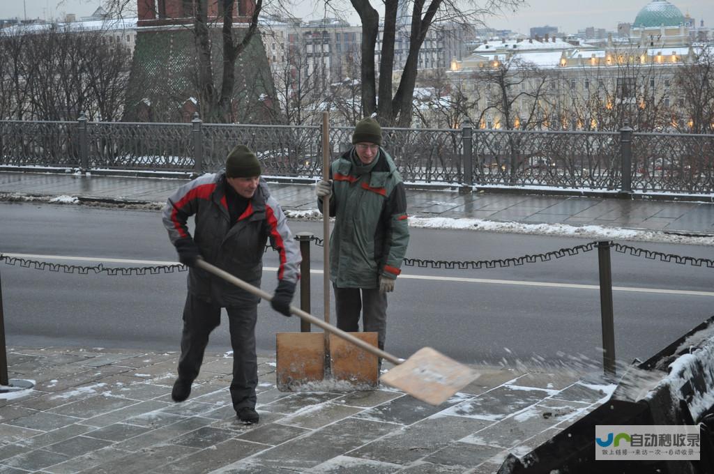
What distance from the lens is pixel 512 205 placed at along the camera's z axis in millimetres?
16594

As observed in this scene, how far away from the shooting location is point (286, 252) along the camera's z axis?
5844mm

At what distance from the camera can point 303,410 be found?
6195mm

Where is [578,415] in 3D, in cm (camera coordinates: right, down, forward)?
(137, 111, 590)

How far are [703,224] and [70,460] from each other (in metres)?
11.3

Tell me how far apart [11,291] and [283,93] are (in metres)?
36.3

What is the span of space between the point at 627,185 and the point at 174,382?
39.2 ft

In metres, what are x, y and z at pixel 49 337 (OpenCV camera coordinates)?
(-2.82, 0.92, 8.71)

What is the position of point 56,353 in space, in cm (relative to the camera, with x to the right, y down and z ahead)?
(-251, 98, 795)

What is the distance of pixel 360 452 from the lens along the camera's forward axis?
5348mm

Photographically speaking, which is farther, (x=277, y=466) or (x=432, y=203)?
(x=432, y=203)

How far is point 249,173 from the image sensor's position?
571 centimetres

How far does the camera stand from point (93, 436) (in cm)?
577

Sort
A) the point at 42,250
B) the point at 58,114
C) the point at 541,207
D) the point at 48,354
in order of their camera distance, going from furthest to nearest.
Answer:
the point at 58,114 > the point at 541,207 > the point at 42,250 > the point at 48,354

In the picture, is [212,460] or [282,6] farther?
[282,6]

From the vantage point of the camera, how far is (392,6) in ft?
91.6

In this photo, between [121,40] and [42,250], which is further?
[121,40]

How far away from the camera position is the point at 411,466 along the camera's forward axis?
5.07 meters

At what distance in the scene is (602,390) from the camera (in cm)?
655

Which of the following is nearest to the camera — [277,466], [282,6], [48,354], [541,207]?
[277,466]

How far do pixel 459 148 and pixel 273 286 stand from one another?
28.1ft

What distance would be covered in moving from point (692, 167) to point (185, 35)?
2895cm

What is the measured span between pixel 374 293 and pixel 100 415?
2023mm
